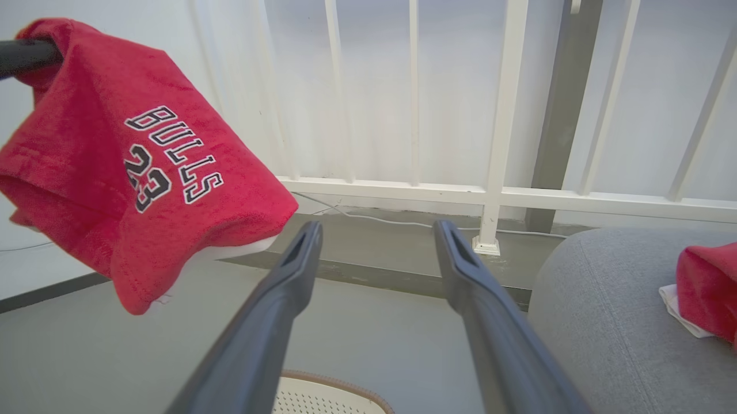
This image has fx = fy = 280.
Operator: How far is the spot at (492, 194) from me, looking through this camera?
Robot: about 72.0 cm
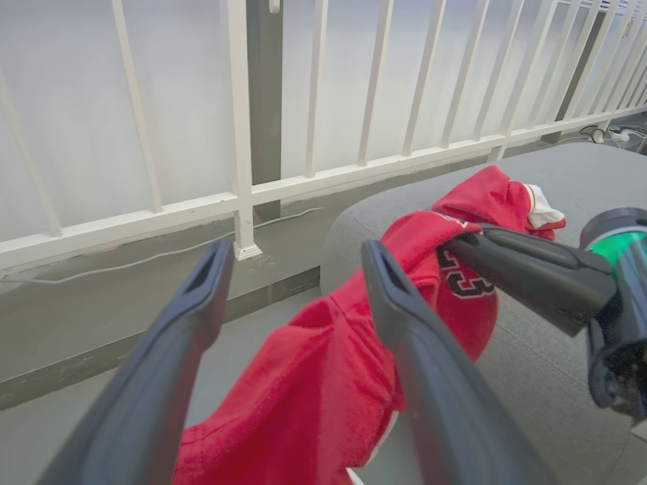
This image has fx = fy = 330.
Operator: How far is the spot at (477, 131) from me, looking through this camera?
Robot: about 128.1 cm
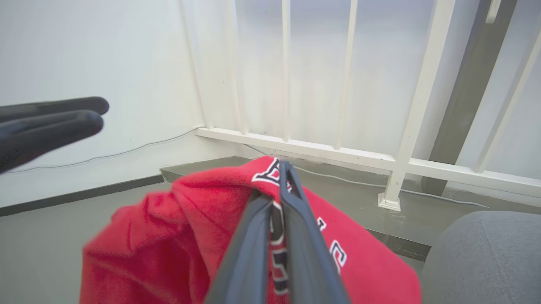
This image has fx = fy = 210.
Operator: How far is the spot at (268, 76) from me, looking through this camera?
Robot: about 98.2 cm
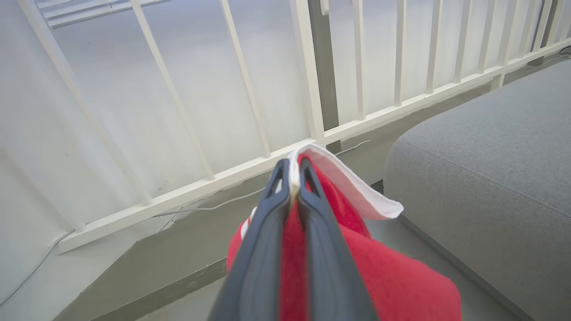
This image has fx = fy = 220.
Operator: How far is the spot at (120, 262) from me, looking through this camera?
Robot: about 70.7 cm
